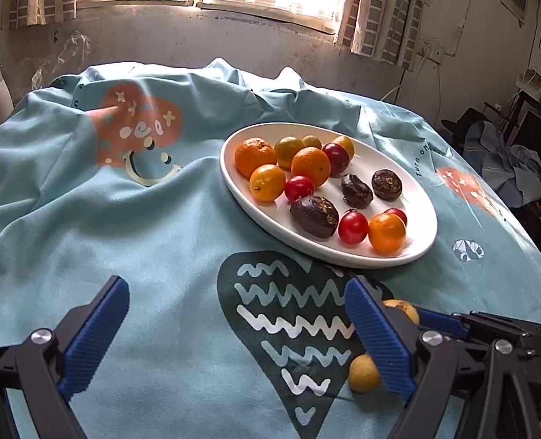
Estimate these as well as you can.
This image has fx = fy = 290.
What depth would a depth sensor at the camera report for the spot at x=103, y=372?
13.4 centimetres
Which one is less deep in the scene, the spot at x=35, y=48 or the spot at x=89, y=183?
The spot at x=89, y=183
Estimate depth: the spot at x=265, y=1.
82.3 centimetres
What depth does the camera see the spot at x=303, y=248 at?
22.1 centimetres
